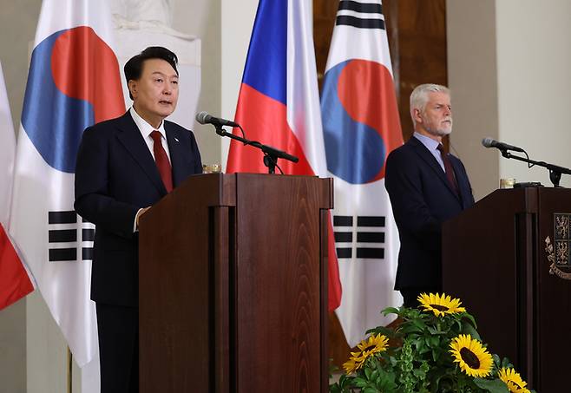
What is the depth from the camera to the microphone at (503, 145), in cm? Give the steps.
Edge pixels: (481, 143), (525, 151)
Actual span across the line of sight ≈ 17.7 cm
Span in pixels = √((525 − 481)² + (151 − 143)²) = 45 px
Focal length ≈ 1710 px
Distance from the camera = focal length × actual span / span in pixels = 1710 × 17.7 / 45 = 672.6 cm
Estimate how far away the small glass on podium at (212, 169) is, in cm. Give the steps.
Edge pixels: (202, 169), (221, 168)
Actual span across the line of sight ≈ 6.5 cm
Span in pixels = √((221 − 202)² + (169 − 168)²) = 19 px
Distance from the camera = focal length × actual span / span in pixels = 1710 × 6.5 / 19 = 585.0 cm
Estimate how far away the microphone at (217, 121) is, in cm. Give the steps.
Edge pixels: (196, 121), (239, 124)
Actual span across the line of sight ≈ 13.3 cm
Span in pixels = √((239 − 196)² + (124 − 121)²) = 43 px
Distance from the camera = focal length × actual span / span in pixels = 1710 × 13.3 / 43 = 528.9 cm
